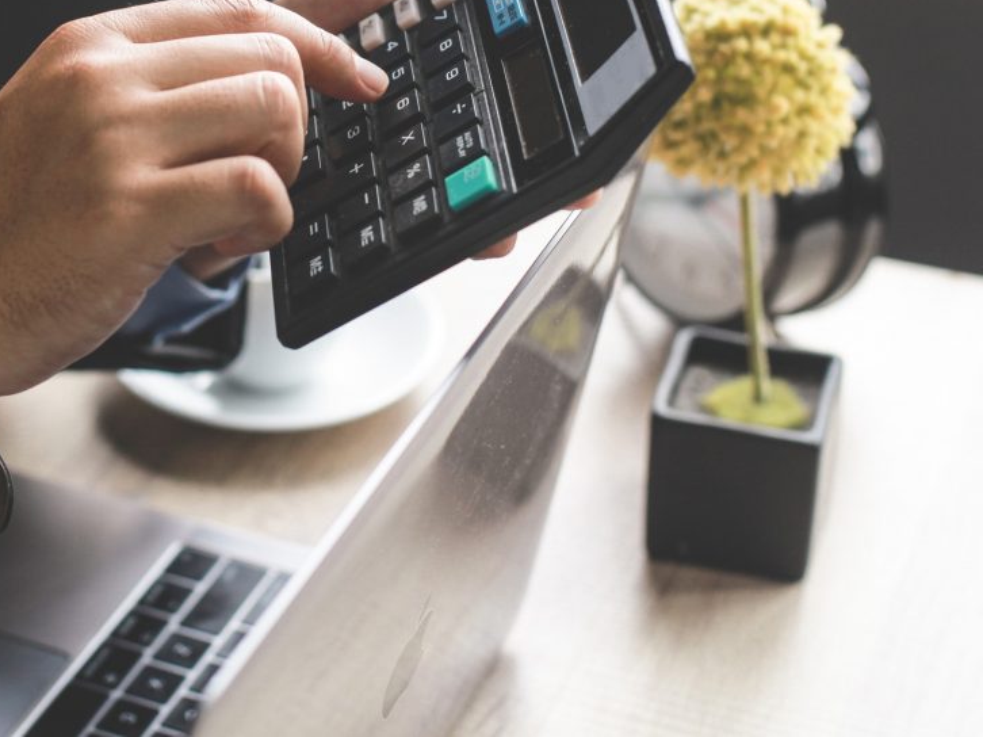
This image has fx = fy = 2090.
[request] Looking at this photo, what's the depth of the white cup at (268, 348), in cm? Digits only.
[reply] 94.9
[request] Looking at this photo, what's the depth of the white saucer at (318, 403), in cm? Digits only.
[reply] 95.4
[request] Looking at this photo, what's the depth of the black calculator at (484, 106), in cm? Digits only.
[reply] 72.2
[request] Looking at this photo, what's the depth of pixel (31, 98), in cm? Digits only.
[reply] 70.7
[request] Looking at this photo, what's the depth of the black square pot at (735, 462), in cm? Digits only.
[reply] 84.0
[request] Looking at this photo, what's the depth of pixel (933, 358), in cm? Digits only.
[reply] 100.2
